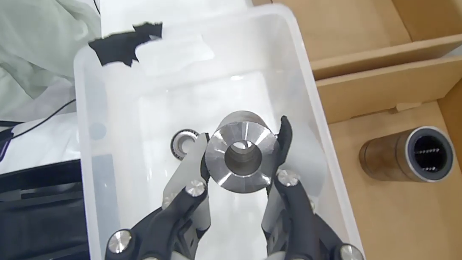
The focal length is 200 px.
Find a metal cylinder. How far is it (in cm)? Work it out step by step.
Position in the image: (420, 154)
Endpoints: (406, 130), (406, 180)
Apparent span = 180 - 130 = 50 px
Real span ≈ 4.6 cm
Depth = focal length · real span / apparent span = 200 · 4.6 / 50 = 18.4 cm
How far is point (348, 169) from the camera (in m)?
0.24
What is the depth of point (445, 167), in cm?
16.8
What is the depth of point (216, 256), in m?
0.23
